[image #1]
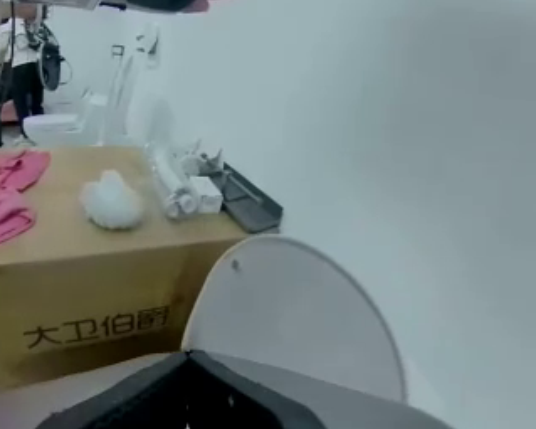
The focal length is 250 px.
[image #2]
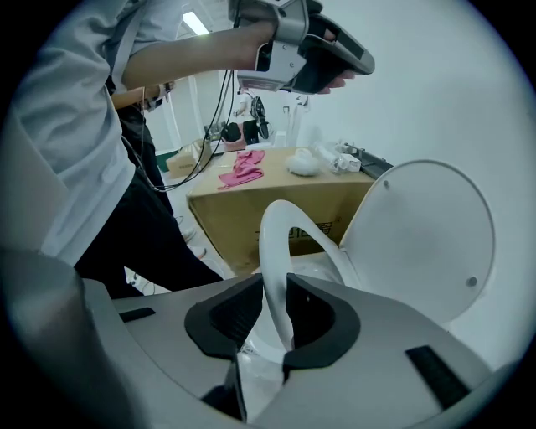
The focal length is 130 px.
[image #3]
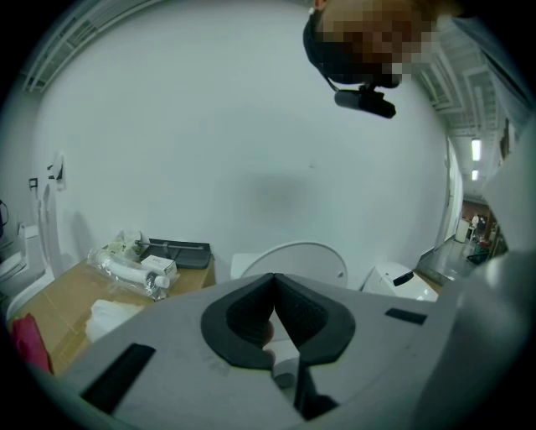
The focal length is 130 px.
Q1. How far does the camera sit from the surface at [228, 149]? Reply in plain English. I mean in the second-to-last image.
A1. Roughly 2.651m from the viewpoint.

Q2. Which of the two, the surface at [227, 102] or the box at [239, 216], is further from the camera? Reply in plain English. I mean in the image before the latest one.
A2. The surface at [227, 102] is further away.

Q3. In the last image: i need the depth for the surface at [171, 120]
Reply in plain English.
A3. 0.349m from the camera.

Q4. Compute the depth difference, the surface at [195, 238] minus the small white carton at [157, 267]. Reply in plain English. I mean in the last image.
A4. 0.158m more distance.

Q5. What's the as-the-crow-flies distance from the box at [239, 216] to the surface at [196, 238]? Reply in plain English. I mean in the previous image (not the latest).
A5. Somewhere around 0.874m.

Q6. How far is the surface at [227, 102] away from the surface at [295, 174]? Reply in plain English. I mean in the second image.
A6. Just about 3.767m.

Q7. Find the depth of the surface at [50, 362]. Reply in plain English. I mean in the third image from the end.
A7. 0.393m or so.

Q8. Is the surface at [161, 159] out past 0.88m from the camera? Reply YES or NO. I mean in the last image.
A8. NO

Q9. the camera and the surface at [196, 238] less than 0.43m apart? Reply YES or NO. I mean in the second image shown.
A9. NO

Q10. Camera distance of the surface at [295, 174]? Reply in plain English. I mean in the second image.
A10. Roughly 0.460m from the viewpoint.

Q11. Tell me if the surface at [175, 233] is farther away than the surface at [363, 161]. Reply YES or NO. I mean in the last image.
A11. NO

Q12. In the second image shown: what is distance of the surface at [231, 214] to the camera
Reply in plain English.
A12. Approximately 0.448m.

